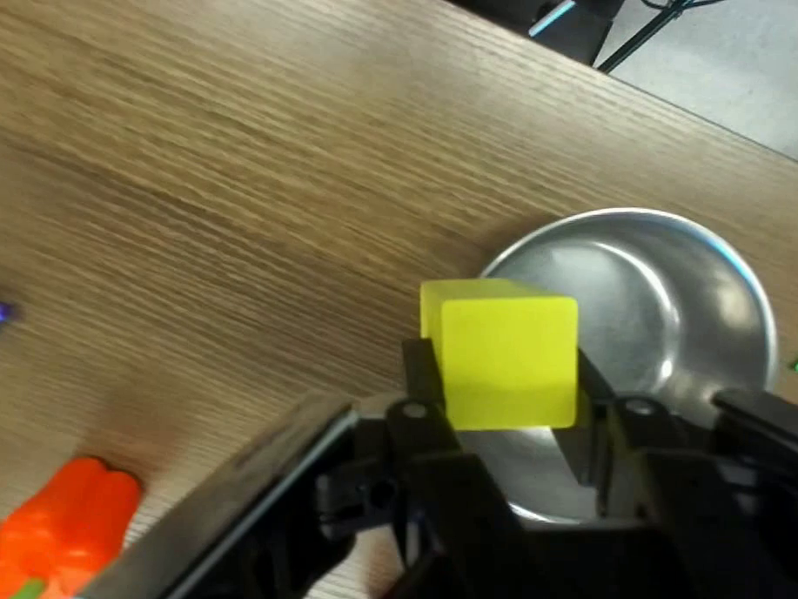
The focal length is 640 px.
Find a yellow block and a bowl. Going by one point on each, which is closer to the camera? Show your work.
Yellow block: pixel (497, 323), depth ~ 14.3 cm
Bowl: pixel (679, 336), depth ~ 27.0 cm
Comparison: 14.3 < 27.0
Answer: yellow block
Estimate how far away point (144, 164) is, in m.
0.253
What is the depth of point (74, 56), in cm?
24.0
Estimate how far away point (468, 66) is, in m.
0.245
